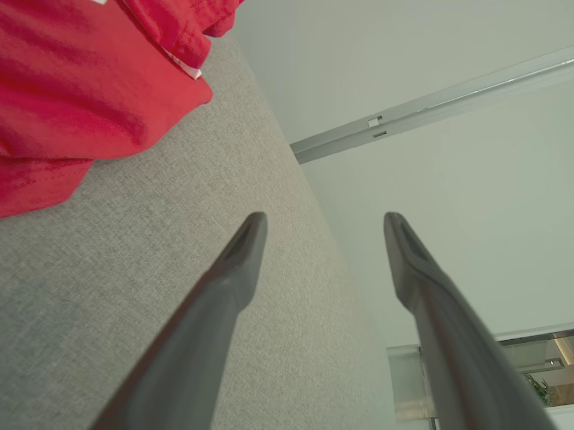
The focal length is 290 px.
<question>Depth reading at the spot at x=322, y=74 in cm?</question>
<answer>66.2 cm</answer>
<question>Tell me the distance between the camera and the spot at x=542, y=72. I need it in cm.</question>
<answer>56.0 cm</answer>
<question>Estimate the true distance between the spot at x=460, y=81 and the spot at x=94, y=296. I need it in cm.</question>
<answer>75.0 cm</answer>
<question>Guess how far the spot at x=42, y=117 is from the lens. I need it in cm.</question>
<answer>12.6 cm</answer>
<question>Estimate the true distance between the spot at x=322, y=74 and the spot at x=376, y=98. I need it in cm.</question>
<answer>14.1 cm</answer>
